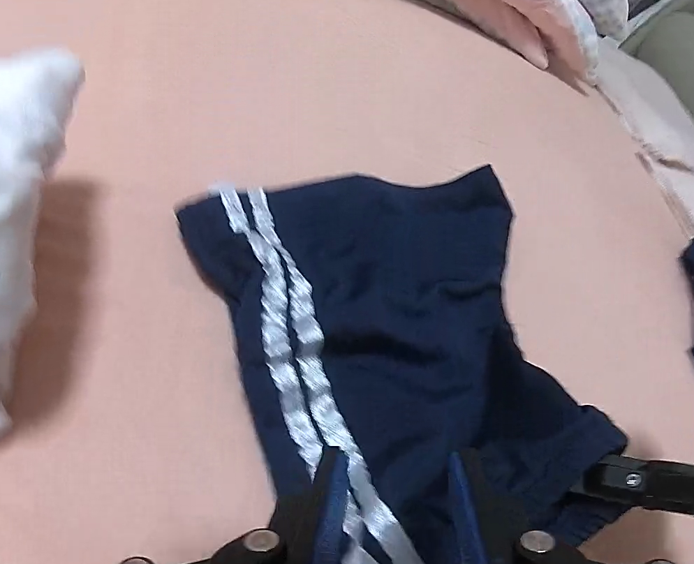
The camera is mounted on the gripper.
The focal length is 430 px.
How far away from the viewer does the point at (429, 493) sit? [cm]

15.9 cm

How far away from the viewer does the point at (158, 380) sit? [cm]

17.5 cm

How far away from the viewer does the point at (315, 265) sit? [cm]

22.2 cm

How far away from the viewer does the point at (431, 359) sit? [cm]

20.7 cm

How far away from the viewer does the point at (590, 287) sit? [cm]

32.3 cm

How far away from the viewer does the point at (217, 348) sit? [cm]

19.3 cm

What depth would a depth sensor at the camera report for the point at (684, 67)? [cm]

79.7 cm

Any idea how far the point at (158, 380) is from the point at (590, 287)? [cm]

32.7 cm

